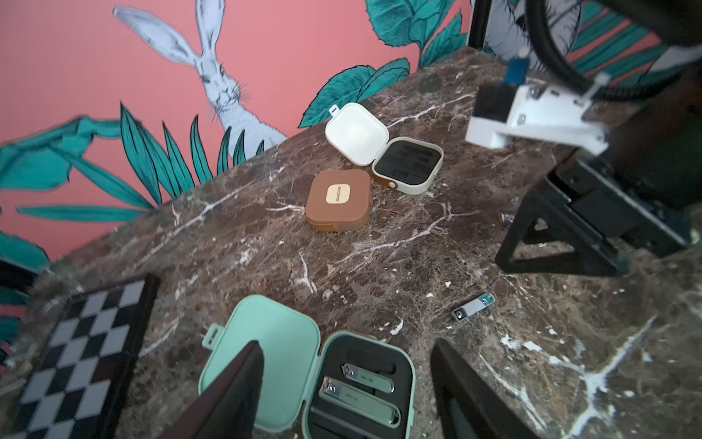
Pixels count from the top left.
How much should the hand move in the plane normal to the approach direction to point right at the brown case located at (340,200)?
0.7cm to the left and 7.7cm down.
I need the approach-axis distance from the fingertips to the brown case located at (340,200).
Roughly 30.9cm.
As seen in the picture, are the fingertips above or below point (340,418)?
Above.
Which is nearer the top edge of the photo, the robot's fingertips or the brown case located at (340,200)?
The brown case located at (340,200).
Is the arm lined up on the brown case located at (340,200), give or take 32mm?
Nope
